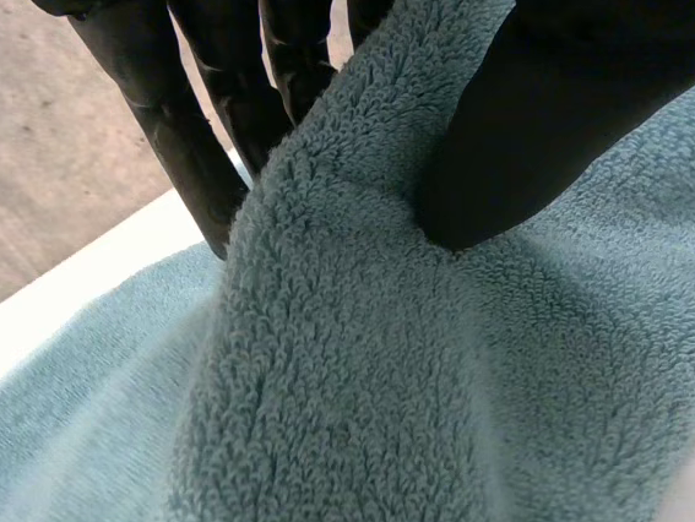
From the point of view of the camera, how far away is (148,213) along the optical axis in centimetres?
65.0

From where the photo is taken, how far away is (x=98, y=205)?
644 millimetres

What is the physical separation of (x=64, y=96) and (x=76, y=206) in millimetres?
138

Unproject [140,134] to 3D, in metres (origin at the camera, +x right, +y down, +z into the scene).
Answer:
(-0.288, -0.177, 0.675)

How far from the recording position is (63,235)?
61.8cm

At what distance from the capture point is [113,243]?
1.987ft

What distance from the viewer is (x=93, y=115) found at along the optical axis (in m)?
0.634

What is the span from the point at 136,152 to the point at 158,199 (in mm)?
70

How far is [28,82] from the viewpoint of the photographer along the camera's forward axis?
1.921ft

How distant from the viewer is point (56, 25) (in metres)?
0.601

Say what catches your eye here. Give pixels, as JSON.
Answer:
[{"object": "towel", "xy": [365, 362]}]

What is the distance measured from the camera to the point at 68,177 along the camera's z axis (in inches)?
24.34

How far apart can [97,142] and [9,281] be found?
0.662ft

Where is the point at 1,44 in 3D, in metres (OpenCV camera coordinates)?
(-0.400, -0.251, 0.566)
